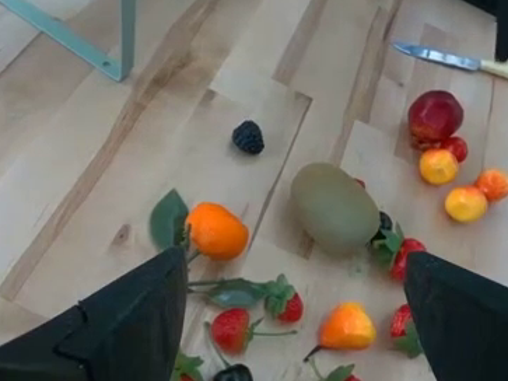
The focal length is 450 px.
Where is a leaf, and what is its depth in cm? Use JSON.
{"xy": [171, 210], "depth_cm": 32.1}
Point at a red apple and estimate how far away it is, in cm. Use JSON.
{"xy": [435, 109], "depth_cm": 40.2}
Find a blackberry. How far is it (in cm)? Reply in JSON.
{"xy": [245, 135], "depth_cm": 35.7}
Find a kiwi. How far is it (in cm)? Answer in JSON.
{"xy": [335, 208], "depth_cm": 31.8}
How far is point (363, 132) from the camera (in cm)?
41.4
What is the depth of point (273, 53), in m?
0.435
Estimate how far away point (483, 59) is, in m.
0.525
